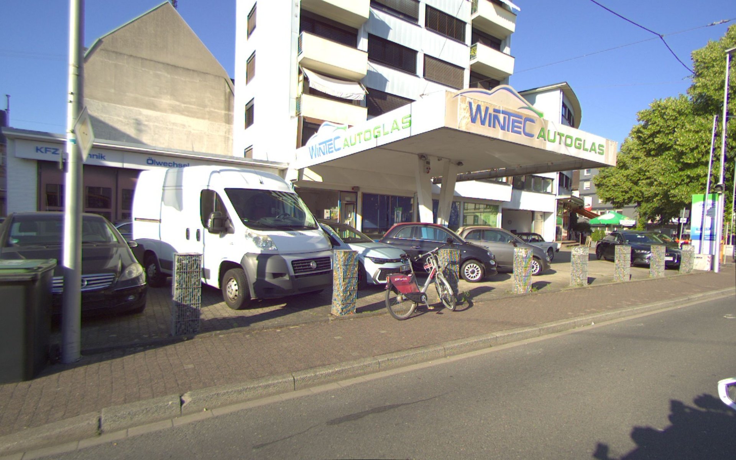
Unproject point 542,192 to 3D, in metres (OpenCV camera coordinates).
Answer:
(12.77, -2.88, 28.06)

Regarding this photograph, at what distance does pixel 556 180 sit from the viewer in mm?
29761

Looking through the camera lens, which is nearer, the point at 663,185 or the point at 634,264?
the point at 634,264

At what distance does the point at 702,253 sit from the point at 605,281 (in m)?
8.43

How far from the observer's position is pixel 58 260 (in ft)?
12.6

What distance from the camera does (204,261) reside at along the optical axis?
21.8 feet

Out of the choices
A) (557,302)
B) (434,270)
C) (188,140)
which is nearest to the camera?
(434,270)

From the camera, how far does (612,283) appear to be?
10196 millimetres

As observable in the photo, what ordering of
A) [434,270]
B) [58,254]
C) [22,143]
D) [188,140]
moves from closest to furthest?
[58,254] → [434,270] → [22,143] → [188,140]

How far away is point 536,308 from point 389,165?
38.1 ft

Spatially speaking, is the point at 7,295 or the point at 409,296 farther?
the point at 409,296

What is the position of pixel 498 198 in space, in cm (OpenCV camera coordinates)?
(859, -221, 2539)

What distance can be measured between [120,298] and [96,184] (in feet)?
36.0

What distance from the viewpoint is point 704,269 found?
46.1ft

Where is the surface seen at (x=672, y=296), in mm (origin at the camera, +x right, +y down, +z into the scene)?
(7008, 1428, 8758)

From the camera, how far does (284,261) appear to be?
20.3ft

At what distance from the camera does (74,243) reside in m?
3.85

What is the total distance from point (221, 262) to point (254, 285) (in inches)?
41.9

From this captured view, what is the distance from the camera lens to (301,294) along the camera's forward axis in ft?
22.8

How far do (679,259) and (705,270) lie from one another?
0.91 m

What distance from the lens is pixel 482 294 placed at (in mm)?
8166

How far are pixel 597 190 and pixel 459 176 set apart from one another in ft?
124

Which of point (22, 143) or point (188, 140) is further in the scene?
point (188, 140)
